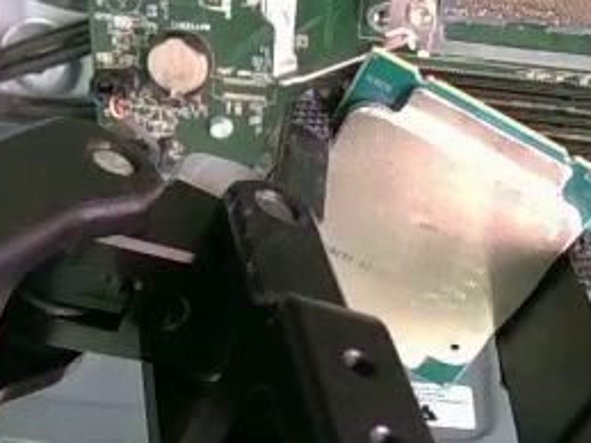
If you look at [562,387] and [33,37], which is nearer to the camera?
[562,387]

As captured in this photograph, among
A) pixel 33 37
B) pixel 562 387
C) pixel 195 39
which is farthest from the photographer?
pixel 33 37

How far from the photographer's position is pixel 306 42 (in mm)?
305

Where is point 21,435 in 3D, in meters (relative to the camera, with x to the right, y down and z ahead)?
(-0.063, 0.050, 0.213)

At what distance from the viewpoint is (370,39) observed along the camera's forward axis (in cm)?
30.3

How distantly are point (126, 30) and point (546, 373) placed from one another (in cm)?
21.3

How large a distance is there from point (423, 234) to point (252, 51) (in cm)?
17.4

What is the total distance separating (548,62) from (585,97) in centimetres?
1.9

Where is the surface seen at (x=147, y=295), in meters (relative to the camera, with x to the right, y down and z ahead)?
(-0.018, 0.009, 0.111)

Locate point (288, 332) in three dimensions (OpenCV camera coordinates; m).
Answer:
(-0.001, 0.011, 0.090)

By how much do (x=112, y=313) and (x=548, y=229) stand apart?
0.07m

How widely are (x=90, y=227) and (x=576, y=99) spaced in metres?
0.24

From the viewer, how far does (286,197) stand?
0.12m

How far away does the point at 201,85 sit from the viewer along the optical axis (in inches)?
12.39

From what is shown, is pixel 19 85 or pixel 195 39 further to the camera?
pixel 19 85

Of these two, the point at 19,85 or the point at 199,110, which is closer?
the point at 199,110

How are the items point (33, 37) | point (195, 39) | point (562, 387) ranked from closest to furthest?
1. point (562, 387)
2. point (195, 39)
3. point (33, 37)

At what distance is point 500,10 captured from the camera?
289mm

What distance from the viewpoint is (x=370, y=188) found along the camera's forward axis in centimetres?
14.6

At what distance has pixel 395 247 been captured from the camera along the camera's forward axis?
151mm

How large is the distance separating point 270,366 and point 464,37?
0.23m

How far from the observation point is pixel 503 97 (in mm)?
305

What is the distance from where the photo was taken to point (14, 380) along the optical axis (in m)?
0.10
